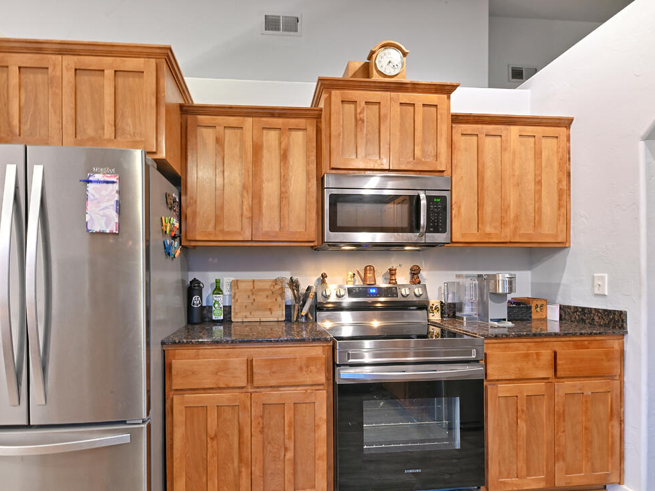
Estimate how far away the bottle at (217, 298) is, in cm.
211.9
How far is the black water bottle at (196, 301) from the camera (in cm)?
206.2
